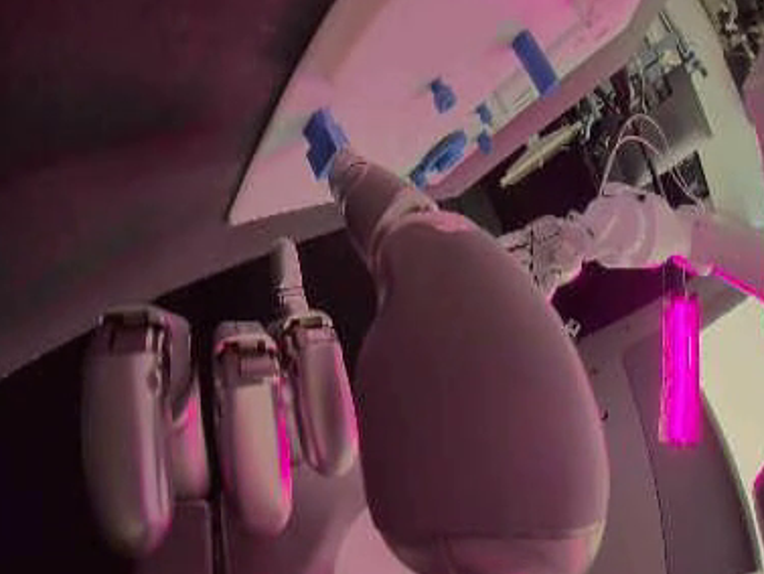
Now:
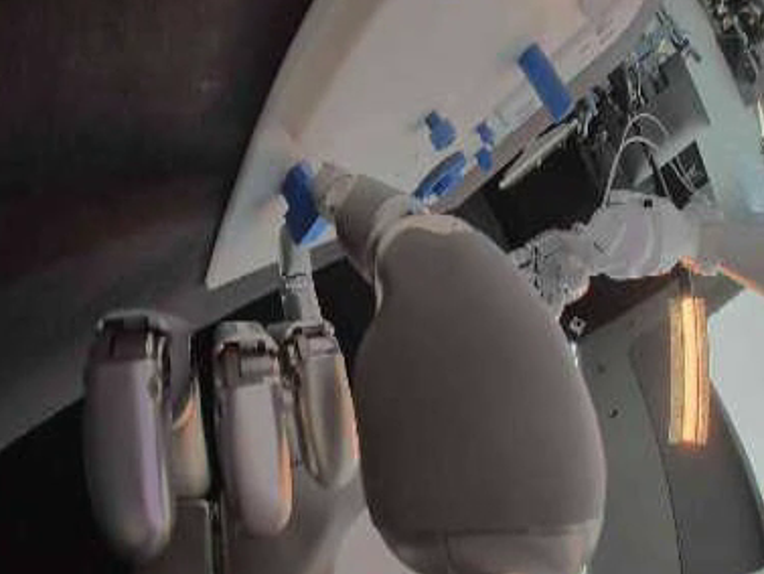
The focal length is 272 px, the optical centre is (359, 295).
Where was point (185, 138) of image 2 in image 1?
[235, 77]
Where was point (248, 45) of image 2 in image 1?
[295, 9]
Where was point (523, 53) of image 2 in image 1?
[516, 38]
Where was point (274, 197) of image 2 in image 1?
[297, 146]
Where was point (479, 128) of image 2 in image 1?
[479, 109]
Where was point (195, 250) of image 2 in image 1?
[223, 187]
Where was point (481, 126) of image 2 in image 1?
[481, 107]
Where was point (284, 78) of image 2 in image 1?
[319, 39]
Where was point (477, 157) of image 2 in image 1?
[478, 140]
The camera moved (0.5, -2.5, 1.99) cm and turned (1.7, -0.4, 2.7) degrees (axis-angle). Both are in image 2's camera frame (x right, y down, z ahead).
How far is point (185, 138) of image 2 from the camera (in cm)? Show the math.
Match in image 1: (235, 77)
Lens distortion: too large to triangulate
Estimated depth ≈ 7.6 cm
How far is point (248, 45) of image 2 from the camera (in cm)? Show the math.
Match in image 1: (295, 9)
Lens distortion: too large to triangulate
Estimated depth ≈ 6.4 cm
